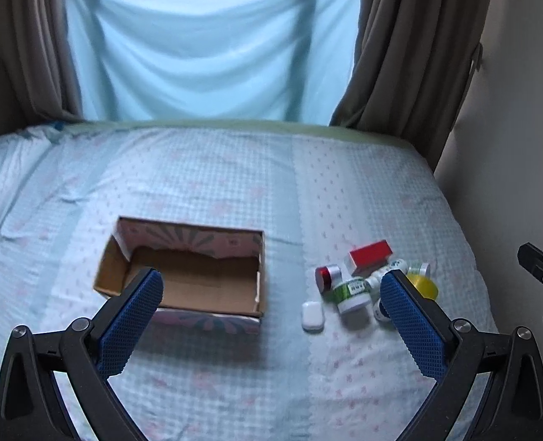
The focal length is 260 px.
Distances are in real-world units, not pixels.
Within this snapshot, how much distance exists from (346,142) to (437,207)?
1.216ft

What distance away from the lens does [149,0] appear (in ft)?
2.091

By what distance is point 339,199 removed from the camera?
0.667 metres

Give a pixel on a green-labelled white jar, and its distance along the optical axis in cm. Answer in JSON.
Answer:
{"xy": [351, 296], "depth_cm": 45.4}

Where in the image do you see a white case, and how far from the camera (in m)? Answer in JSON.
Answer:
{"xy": [312, 316], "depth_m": 0.474}

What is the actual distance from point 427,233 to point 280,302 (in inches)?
17.08

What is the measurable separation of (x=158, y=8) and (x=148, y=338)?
1.082 metres

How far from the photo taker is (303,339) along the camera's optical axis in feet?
1.489

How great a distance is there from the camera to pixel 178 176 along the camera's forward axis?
0.681 metres

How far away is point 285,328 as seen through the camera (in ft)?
1.534

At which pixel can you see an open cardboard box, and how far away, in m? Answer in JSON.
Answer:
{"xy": [185, 272], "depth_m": 0.515}

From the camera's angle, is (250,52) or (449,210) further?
(250,52)

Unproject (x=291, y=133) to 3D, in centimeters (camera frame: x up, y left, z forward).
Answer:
(29.0, -6.8, 82.8)

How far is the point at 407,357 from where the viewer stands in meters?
0.416

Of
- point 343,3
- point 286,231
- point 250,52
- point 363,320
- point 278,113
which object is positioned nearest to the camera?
point 363,320

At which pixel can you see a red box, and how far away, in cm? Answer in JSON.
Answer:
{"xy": [370, 256], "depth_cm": 52.9}

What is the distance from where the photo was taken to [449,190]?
0.858m

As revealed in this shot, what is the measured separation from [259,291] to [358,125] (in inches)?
29.63

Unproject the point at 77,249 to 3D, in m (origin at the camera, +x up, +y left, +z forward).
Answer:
(-0.083, 0.479, 0.510)

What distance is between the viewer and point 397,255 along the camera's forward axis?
57.1 cm

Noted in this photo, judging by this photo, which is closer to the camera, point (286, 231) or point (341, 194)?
point (286, 231)
